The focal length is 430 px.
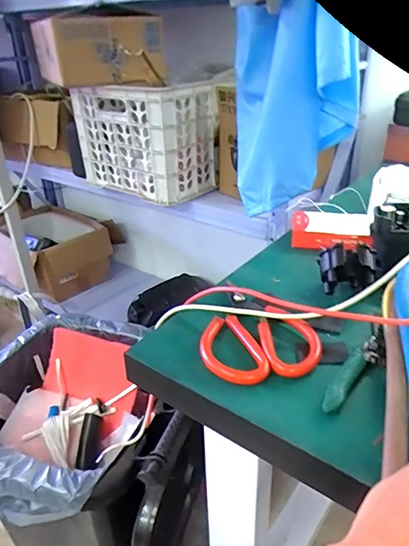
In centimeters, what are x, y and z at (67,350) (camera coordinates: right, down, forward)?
(-29.8, 16.8, 93.7)

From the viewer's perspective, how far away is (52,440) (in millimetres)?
851

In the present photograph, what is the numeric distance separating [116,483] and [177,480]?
0.096m

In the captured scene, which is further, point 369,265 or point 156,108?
point 156,108

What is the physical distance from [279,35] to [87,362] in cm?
74.2

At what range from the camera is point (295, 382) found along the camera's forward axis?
15.38 inches

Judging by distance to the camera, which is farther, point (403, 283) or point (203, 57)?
point (203, 57)

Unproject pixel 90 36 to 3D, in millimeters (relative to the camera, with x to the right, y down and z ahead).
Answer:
(-273, -567, 1033)

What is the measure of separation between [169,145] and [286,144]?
346mm

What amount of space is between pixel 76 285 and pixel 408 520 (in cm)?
193.5

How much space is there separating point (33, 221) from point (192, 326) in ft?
7.332

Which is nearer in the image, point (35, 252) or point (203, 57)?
point (203, 57)

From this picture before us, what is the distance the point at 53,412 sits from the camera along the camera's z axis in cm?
87.1

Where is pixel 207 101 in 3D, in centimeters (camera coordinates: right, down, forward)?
(0.6, -42.5, 106.9)

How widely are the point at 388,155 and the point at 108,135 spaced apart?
27.77 inches

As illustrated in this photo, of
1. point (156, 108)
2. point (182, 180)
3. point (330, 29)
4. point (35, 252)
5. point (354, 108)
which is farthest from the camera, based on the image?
point (35, 252)

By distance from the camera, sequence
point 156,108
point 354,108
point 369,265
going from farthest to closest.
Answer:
point 156,108
point 354,108
point 369,265

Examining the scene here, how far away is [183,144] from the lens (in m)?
1.051

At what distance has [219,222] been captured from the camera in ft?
4.077

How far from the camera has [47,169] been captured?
4.810ft

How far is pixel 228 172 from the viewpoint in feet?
3.828

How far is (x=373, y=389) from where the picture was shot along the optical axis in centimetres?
38.9

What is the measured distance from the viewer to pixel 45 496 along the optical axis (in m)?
0.655
